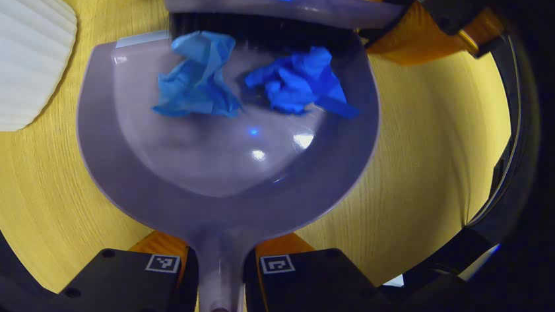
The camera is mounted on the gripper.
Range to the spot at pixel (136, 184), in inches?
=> 4.4
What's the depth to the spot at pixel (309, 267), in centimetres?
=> 7.6
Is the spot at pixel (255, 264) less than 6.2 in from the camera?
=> yep
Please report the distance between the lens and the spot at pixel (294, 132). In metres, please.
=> 0.149
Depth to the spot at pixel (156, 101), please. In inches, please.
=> 4.9
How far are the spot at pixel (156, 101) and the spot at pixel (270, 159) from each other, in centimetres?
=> 9.4
